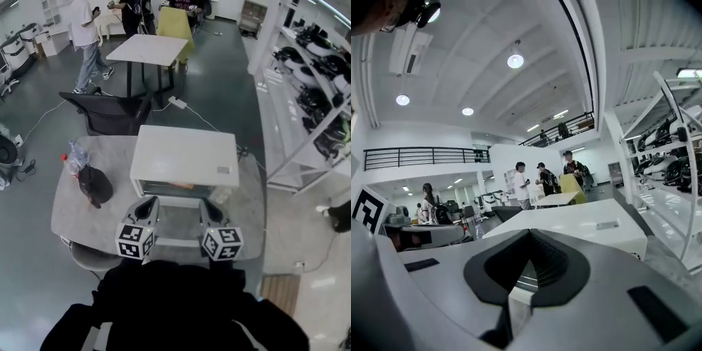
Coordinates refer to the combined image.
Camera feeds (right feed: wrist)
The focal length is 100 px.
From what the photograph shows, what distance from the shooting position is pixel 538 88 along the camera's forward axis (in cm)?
420.6

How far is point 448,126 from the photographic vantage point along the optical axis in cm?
410.7

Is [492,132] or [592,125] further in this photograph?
[492,132]

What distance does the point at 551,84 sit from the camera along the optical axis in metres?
4.011

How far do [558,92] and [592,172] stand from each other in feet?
15.450

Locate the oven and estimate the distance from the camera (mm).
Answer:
(578, 223), 247 mm

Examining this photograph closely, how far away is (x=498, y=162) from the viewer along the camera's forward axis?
5.211m

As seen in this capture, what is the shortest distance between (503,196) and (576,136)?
472.9 centimetres

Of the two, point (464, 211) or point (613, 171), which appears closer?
point (464, 211)

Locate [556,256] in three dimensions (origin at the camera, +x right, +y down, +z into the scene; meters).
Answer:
(0.022, 0.062, 0.064)

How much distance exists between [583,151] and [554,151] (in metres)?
2.081

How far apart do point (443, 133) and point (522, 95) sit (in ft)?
14.121

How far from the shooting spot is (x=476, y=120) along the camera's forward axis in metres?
5.200

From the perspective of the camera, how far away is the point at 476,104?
4.418m

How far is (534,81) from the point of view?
12.493ft

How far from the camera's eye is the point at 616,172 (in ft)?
13.218

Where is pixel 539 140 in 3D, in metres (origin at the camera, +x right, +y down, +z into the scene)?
(0.781, -2.056, 5.864)

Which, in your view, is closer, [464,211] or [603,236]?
[603,236]
